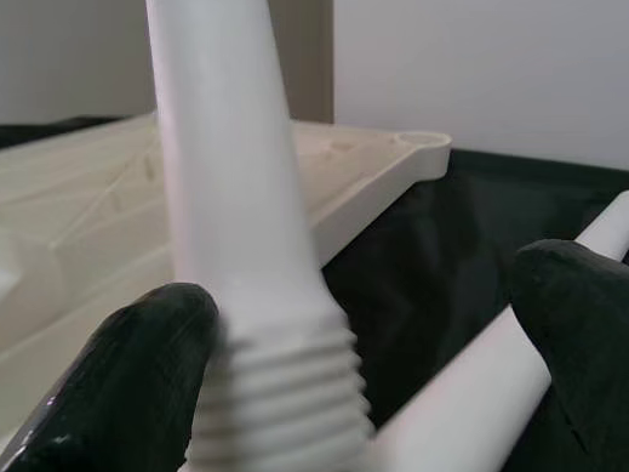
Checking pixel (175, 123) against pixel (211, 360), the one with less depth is pixel (211, 360).
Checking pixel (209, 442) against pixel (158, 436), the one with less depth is pixel (158, 436).
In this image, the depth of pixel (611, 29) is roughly 42.9 cm.
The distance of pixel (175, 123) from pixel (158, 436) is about 7.4 cm.
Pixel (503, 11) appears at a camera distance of 46.8 cm.
